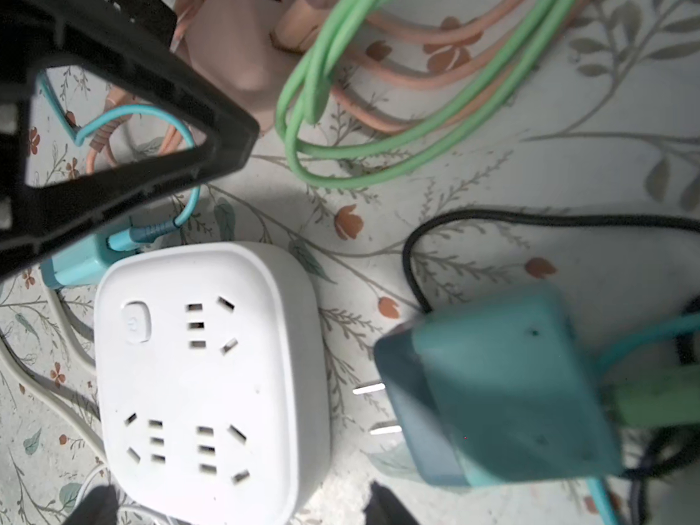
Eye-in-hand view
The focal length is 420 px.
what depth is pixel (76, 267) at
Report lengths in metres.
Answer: 0.174 metres
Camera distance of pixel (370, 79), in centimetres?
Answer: 15.5 centimetres
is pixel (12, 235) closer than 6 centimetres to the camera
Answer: no
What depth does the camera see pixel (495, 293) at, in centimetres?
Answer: 14.3 centimetres
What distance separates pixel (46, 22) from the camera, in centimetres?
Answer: 6.1 centimetres
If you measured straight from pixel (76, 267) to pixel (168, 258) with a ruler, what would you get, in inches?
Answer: 2.5 inches
